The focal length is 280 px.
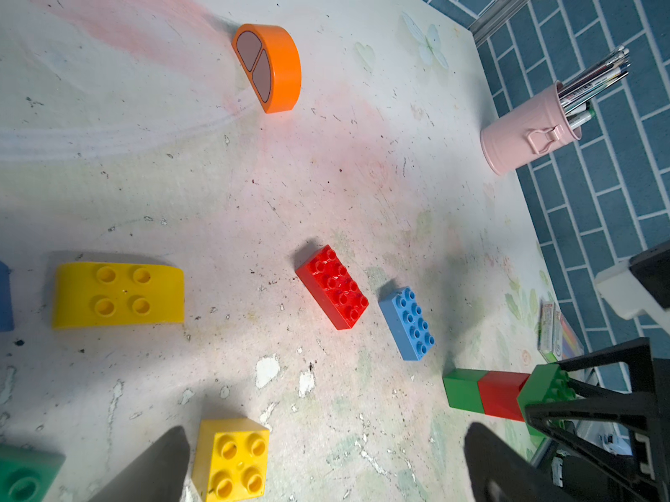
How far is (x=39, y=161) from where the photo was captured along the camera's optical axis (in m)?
0.161

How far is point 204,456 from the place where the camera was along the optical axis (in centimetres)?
14.8

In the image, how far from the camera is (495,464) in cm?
7.3

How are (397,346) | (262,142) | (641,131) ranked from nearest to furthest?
(262,142) → (397,346) → (641,131)

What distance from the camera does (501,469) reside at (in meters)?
0.071

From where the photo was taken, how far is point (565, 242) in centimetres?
63.2

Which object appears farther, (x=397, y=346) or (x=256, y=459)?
(x=397, y=346)

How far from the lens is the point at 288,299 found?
8.99 inches

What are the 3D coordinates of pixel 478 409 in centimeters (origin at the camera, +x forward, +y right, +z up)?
(28.8, 14.8, -15.4)

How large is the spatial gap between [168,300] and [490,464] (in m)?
0.170

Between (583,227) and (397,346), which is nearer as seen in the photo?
(397,346)

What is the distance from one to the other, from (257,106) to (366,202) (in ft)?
0.456

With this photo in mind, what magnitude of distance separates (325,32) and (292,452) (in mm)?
408

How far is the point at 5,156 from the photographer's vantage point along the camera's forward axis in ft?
0.501

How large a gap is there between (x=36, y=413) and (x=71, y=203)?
4.22 inches

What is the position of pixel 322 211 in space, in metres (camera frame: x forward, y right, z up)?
(0.274, -0.013, 0.035)

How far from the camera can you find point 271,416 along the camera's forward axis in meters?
0.197
